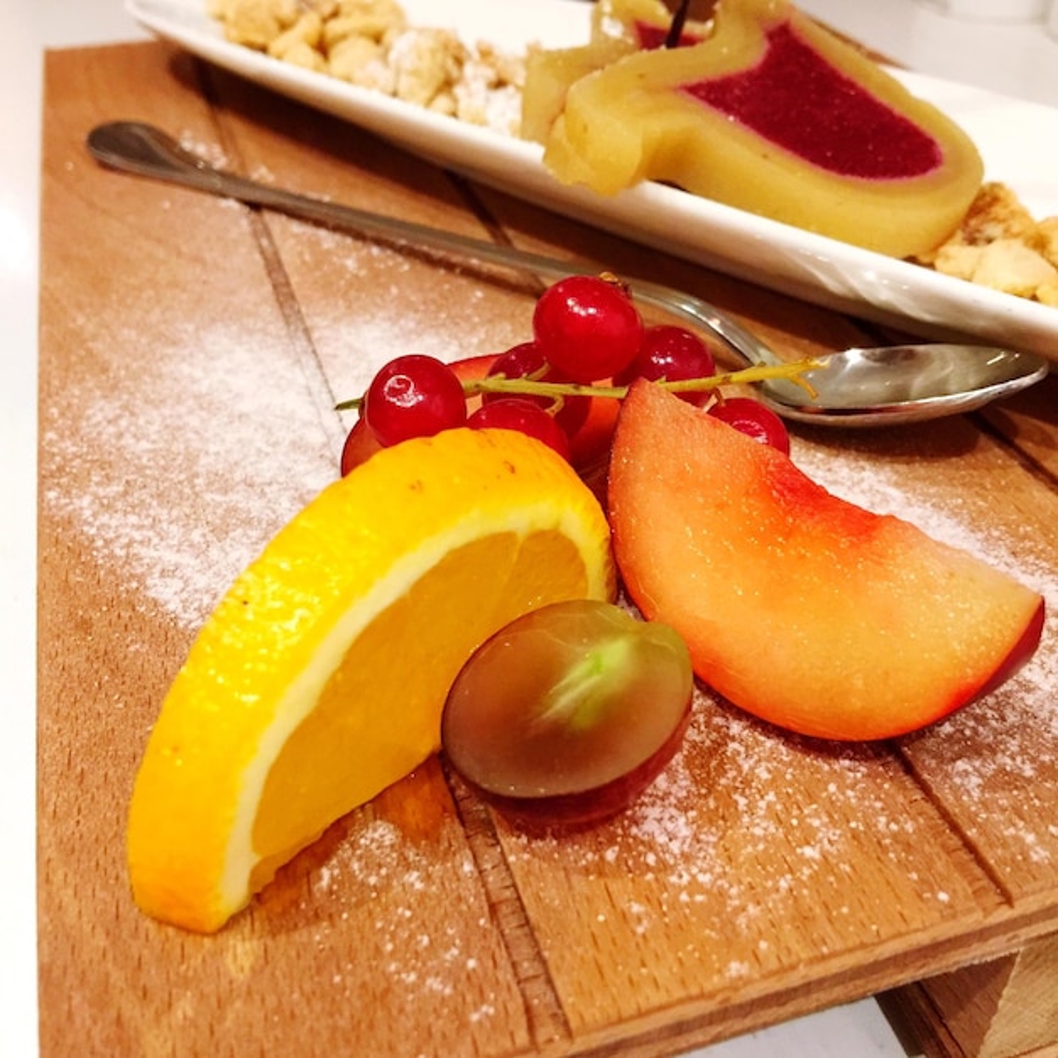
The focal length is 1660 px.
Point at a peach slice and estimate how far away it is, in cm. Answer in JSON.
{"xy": [801, 583], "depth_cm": 18.8}
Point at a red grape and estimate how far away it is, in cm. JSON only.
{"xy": [568, 714], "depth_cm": 17.5}
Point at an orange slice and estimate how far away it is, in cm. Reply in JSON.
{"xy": [347, 656], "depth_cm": 16.8}
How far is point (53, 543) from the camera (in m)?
0.215
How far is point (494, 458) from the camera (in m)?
0.179
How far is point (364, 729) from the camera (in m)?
0.174
